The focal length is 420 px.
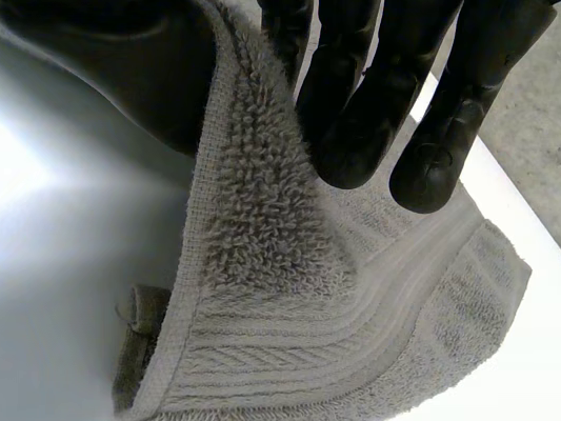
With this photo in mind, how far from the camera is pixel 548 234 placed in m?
0.57

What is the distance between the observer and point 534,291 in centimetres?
47.8

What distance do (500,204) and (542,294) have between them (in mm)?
125

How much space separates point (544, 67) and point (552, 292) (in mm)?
311

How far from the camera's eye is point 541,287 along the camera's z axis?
49.1cm

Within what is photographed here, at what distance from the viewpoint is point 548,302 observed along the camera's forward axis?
1.589ft

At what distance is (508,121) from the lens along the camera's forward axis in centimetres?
60.6

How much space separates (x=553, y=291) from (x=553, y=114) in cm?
24.8

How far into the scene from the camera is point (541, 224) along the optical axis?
579 millimetres

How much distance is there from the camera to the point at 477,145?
0.61 meters

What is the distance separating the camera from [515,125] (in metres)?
0.60

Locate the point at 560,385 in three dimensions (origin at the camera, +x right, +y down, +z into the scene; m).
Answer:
(0.289, 0.181, 0.413)

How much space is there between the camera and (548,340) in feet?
1.46

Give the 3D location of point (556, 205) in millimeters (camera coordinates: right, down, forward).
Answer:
(392, -7, 574)

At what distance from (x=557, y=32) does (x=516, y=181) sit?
0.21 m

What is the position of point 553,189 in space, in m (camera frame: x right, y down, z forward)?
(0.388, -0.029, 0.575)
